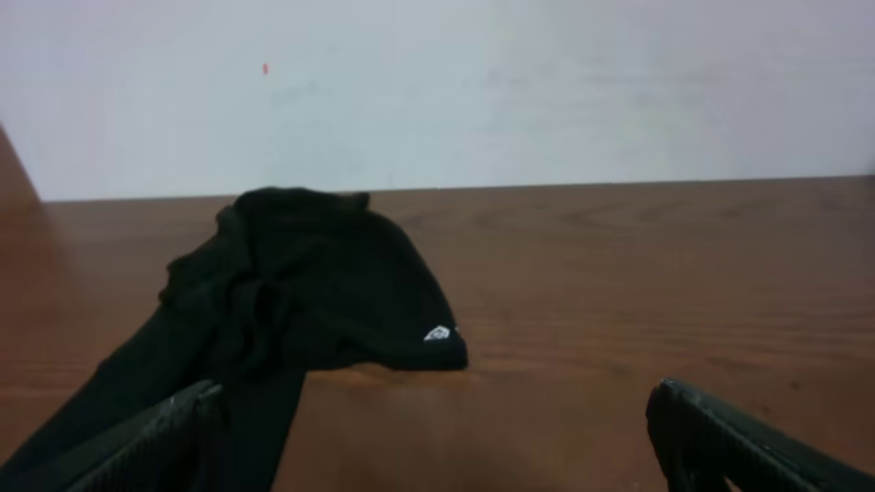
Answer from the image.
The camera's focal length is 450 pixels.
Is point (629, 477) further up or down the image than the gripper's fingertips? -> down
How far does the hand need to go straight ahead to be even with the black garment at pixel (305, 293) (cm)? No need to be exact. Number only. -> 26
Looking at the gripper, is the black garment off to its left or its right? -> left
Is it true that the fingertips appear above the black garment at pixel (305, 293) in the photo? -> no
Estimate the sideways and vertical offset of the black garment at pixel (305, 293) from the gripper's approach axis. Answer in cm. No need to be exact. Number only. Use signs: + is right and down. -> -12, 13
